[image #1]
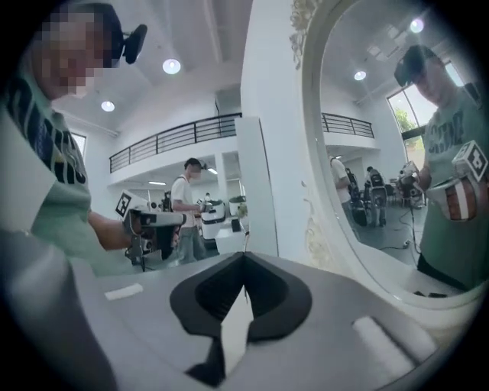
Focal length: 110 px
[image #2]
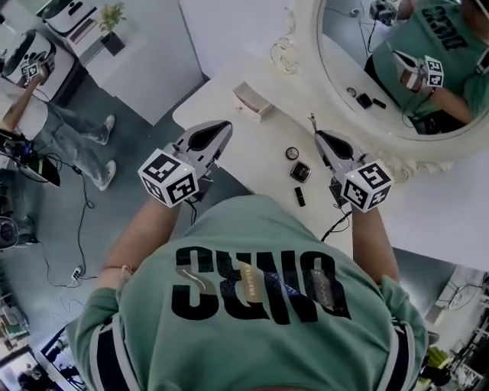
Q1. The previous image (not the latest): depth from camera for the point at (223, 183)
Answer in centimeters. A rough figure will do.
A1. Around 310 centimetres

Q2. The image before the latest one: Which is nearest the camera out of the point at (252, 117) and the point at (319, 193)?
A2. The point at (319, 193)

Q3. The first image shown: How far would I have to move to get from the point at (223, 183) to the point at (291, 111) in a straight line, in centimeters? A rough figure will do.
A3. Around 283 centimetres

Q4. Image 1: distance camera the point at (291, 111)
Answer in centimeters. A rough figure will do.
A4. Around 38 centimetres

